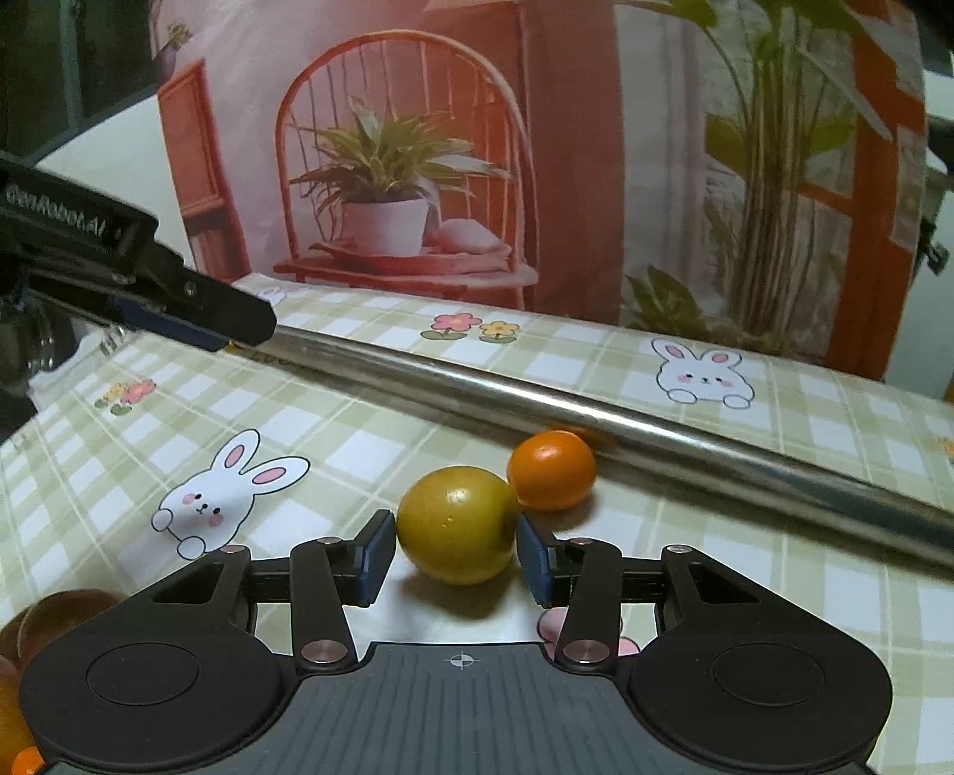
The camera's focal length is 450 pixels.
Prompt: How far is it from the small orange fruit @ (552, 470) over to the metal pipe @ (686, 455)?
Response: 63 millimetres

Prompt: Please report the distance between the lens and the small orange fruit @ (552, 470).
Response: 181 millimetres

